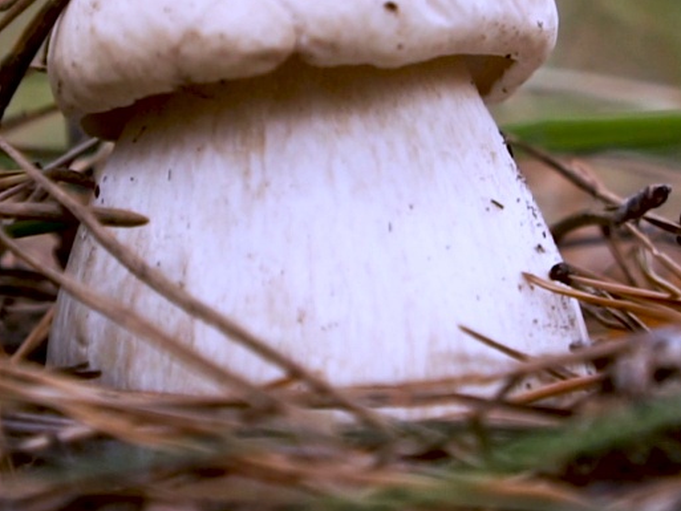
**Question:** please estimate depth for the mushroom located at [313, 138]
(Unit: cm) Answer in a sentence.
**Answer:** The camera is separated from the mushroom located at [313, 138] by 18.3 cm.

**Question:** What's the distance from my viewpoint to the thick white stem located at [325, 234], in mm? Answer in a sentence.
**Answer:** From where the picture was taken, the thick white stem located at [325, 234] is about 178 mm away.

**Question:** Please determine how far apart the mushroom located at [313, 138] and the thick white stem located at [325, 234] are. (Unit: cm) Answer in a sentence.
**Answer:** The actual distance between the mushroom located at [313, 138] and the thick white stem located at [325, 234] is close to 1.3 cm.

